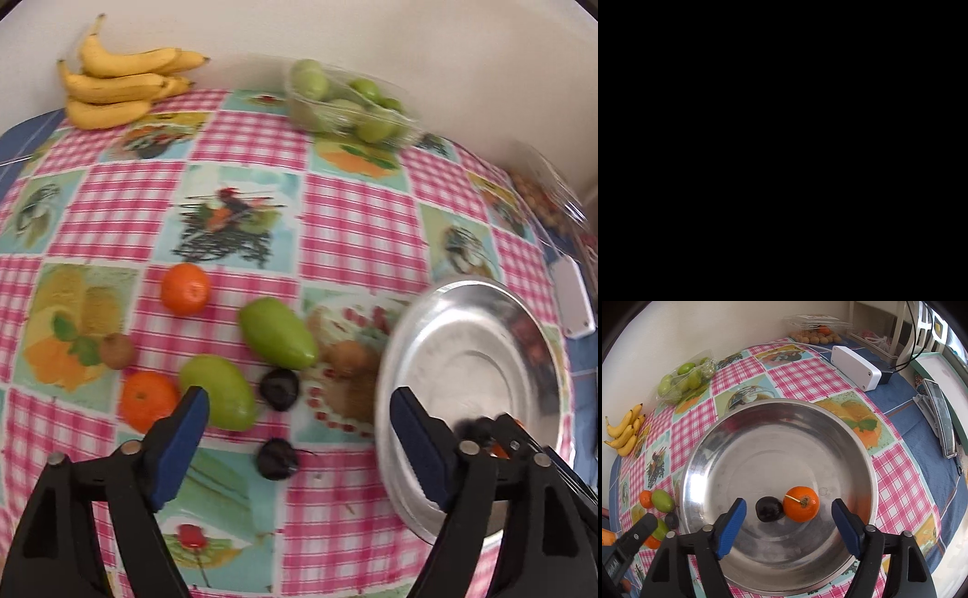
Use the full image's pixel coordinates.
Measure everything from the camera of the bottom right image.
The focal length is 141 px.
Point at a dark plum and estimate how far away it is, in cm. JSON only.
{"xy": [768, 509], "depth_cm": 13.6}
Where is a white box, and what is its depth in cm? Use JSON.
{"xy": [856, 367], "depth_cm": 19.0}
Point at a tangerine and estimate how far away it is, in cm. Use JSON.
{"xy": [801, 504], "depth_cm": 12.5}
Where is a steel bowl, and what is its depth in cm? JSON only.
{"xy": [773, 443], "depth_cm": 18.5}
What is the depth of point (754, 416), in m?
0.18
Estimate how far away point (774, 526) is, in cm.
15.1
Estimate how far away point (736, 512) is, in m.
0.09
